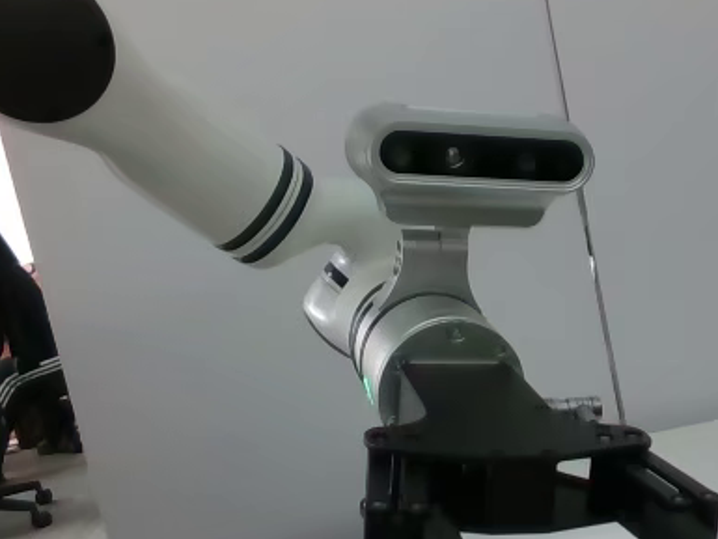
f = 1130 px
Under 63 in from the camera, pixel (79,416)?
Yes.
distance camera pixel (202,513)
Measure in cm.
85 cm.
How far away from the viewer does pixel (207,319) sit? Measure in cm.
84 cm.
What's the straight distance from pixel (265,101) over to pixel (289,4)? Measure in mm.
70 mm.
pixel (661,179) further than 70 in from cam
No.
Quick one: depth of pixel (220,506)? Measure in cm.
85 cm.
